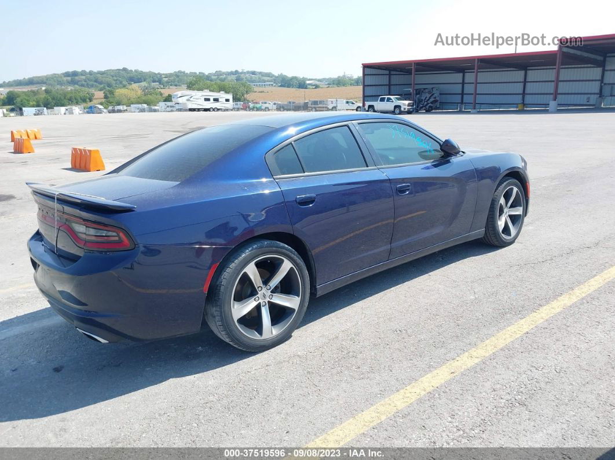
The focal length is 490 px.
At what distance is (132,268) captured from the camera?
2869mm

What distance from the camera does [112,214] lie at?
9.52ft

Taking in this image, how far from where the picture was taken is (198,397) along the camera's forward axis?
294 centimetres

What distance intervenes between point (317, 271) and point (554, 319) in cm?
182

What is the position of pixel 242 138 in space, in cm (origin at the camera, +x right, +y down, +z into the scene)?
(-50, -71, 376)

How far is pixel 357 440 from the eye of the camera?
2506mm

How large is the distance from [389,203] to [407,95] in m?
53.9

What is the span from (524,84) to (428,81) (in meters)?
9.86

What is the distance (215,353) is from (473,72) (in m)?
52.8

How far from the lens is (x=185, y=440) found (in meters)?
2.56

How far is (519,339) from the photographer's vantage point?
3.42 metres

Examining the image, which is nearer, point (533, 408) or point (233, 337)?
point (533, 408)

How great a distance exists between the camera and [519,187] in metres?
5.47

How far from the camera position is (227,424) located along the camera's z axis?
267cm

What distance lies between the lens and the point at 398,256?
4.28 metres

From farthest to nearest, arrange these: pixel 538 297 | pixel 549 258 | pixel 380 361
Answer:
pixel 549 258 → pixel 538 297 → pixel 380 361

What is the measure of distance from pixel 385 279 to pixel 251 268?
1796mm

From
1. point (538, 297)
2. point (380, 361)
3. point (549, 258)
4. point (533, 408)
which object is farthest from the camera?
point (549, 258)

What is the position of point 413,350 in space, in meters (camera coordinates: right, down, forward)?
(0.73, 0.83, 3.35)

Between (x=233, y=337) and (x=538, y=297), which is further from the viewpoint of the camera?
(x=538, y=297)

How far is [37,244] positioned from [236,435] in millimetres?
2113

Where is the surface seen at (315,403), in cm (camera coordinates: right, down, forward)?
(5, 100, 282)

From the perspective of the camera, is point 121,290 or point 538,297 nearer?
point 121,290
